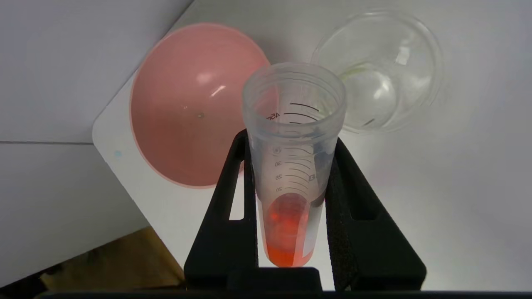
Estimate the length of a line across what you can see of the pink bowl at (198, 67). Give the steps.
True span ≈ 14.8 cm
Opposite edges: (162, 175), (220, 25)
Apparent span = √((220 - 162)² + (175 - 25)²) = 161 px
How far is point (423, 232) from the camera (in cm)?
26.4
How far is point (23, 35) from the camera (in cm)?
22.7
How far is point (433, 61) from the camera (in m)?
0.259
